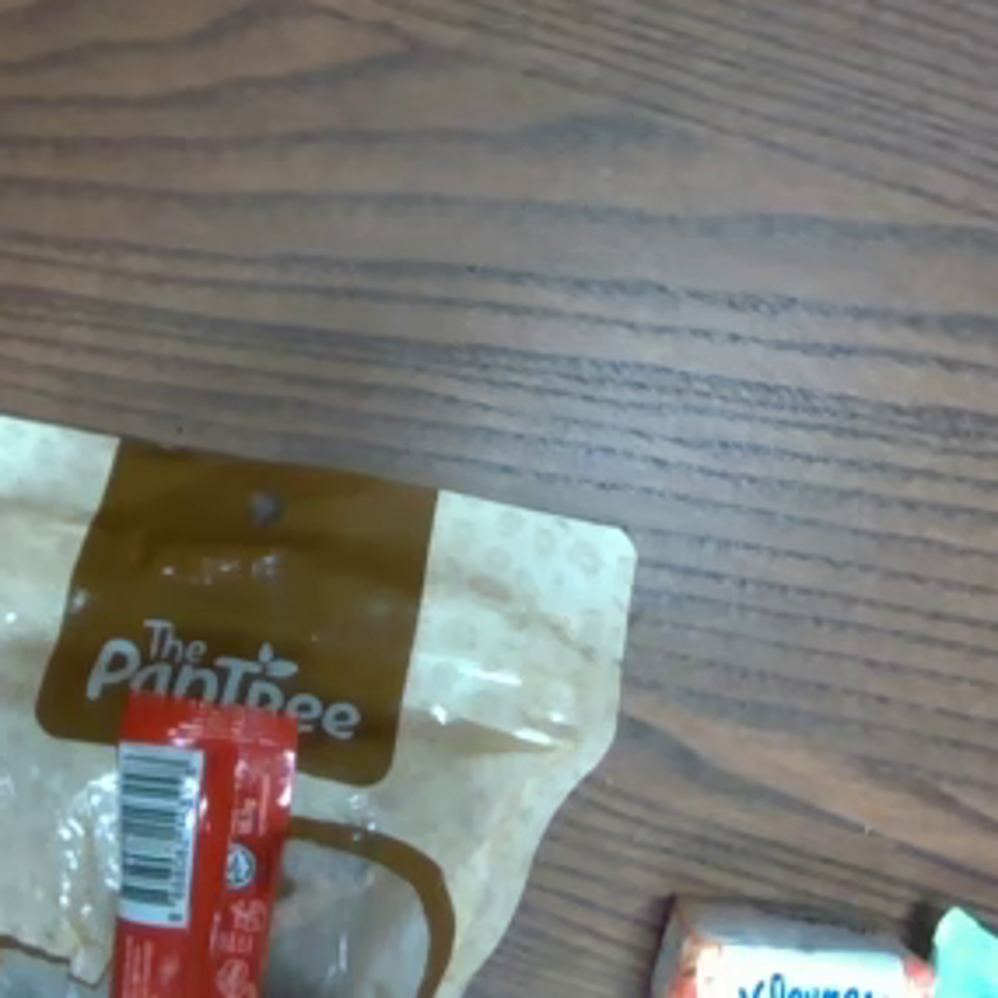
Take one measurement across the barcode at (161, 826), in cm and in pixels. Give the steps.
Actual size ≈ 3.3 cm
Opposite edges: (161, 747), (161, 926)
Apparent size = 926 - 747 = 179 px
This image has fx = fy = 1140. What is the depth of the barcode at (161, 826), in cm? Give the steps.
Distance from the camera = focal length × actual size / apparent size = 1140 × 3.3 / 179 = 21.0 cm
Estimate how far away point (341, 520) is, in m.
0.235
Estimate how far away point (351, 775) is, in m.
0.215
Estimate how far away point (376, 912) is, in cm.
22.1
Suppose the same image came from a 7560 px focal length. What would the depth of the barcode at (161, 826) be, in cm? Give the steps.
Distance from the camera = focal length × actual size / apparent size = 7560 × 3.3 / 179 = 139.4 cm
